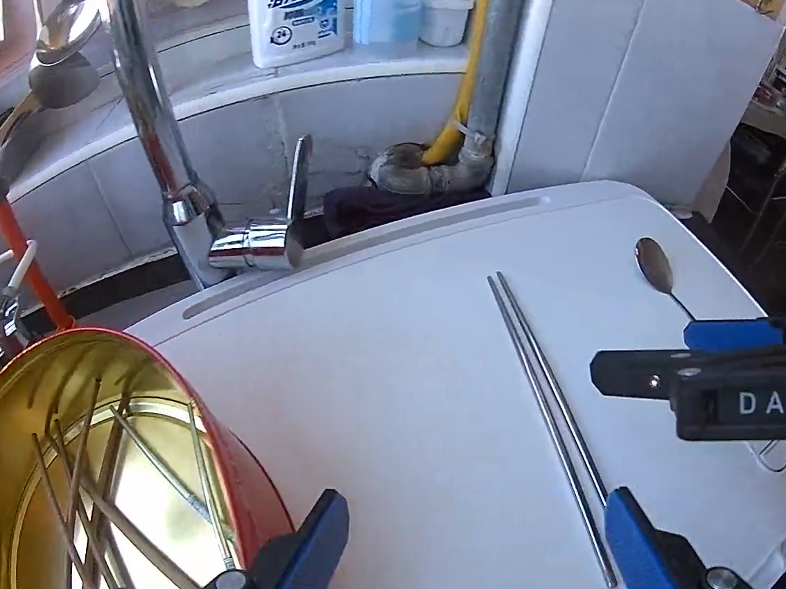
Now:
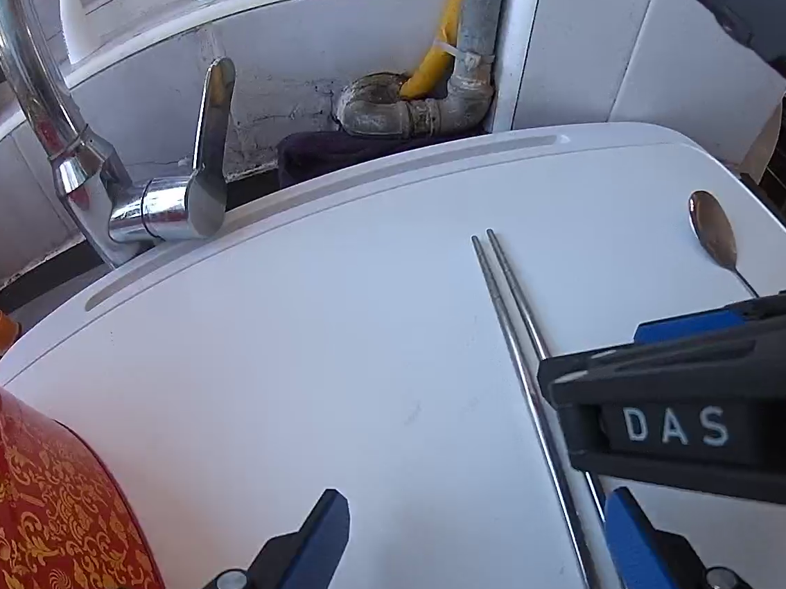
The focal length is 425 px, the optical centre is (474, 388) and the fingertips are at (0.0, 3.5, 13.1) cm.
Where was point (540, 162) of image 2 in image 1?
[533, 219]
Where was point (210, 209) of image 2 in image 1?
[295, 248]
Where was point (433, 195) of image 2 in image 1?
[458, 246]
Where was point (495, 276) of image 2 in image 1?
[506, 307]
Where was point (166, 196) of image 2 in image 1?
[266, 236]
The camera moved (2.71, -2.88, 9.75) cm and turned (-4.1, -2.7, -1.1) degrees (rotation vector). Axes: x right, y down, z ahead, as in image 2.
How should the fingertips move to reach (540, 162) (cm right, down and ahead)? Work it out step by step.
In image 1: (533, 219)
Lens distortion: too large to triangulate
Depth by eye ~ 23.8 cm
Right of the camera ~ 4.2 cm
Down from the camera ~ -14.2 cm
From the fingertips = (right, down, depth) - fingertips = (4.2, -14.2, 23.8) - (0.0, 3.5, 13.1) = (4.2, -17.7, 10.7) cm
Would the fingertips close on that exact spot? no
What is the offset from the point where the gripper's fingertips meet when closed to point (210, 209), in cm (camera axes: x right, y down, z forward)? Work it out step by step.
In image 1: (295, 248)
Lens distortion: too large to triangulate
Depth by eye ~ 18.2 cm
Right of the camera ~ -14.2 cm
Down from the camera ~ -9.6 cm
From the fingertips = (right, down, depth) - fingertips = (-14.2, -9.6, 18.2) - (0.0, 3.5, 13.1) = (-14.2, -13.1, 5.1) cm
Would the fingertips close on that exact spot? no
